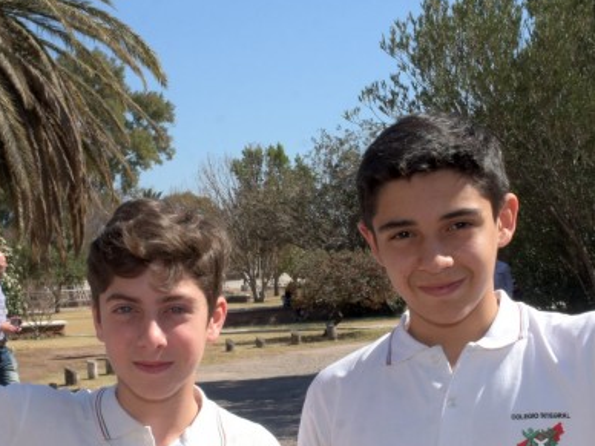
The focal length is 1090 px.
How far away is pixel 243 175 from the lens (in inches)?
1841

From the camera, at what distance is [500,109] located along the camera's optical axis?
12659 millimetres

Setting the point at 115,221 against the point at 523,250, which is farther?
the point at 523,250

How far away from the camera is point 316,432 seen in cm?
209

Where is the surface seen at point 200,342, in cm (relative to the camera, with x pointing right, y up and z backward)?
(-20, -24, -223)

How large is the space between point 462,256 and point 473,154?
0.20 meters

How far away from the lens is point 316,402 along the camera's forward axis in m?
2.11

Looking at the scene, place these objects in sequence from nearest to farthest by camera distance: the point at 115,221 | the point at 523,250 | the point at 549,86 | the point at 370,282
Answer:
the point at 115,221, the point at 549,86, the point at 523,250, the point at 370,282

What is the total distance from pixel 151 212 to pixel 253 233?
42112 millimetres

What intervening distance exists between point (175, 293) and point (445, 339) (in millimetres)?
552

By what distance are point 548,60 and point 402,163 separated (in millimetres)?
10964

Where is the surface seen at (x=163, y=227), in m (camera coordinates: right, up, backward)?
(-0.27, -0.01, -2.22)

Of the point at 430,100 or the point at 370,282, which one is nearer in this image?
the point at 430,100

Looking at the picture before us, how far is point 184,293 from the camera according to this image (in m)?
2.22

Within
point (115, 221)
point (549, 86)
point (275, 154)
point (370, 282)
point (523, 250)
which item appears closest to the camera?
point (115, 221)

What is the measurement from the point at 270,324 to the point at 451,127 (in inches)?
1173

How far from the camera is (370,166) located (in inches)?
82.8

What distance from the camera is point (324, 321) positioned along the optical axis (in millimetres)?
31352

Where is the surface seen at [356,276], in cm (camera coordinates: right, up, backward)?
(166, -152, -3090)

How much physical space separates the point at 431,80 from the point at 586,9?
6.50ft

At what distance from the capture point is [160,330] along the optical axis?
217 cm

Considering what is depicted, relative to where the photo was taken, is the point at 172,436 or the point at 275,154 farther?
the point at 275,154

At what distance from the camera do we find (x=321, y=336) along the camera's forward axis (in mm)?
24492
